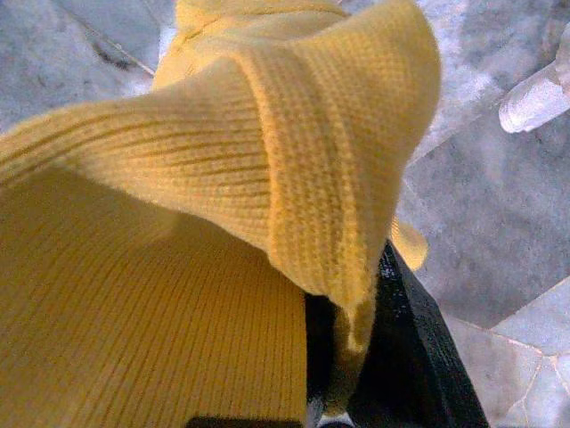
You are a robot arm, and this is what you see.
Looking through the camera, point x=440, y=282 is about 65.4 cm away.
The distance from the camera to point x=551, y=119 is 64.7 cm.
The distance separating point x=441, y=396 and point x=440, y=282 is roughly 66.0 cm.
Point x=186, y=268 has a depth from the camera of 6.4 cm.
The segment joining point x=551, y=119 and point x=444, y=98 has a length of 19.4 cm.
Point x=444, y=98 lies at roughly 65.7 cm from the camera.
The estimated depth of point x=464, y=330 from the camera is 66.3 cm.
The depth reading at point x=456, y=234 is 65.3 cm.
